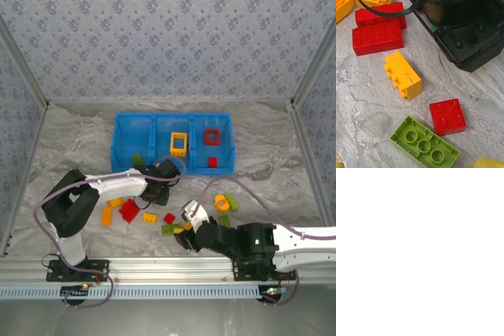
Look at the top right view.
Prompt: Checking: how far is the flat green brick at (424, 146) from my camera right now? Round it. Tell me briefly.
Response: Roughly 0.24 m.

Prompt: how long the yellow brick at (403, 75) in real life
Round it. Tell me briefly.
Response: Probably 0.06 m.

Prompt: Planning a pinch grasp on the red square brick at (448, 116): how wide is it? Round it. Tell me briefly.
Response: Looks like 0.03 m.

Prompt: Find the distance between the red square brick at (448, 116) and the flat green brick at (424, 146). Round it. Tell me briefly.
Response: Close to 0.04 m.

